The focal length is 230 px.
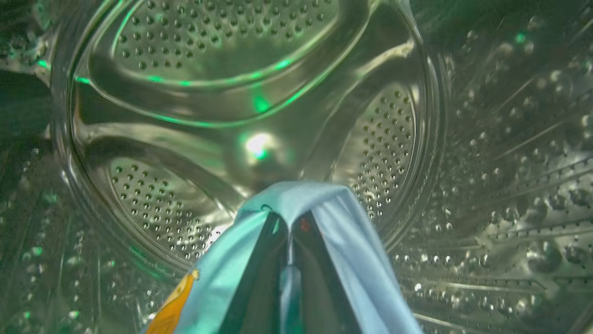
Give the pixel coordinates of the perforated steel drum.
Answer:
(185, 195)

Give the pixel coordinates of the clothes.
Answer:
(343, 241)

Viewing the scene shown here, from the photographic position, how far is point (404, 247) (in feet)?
1.041

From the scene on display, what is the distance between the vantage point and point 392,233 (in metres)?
0.333
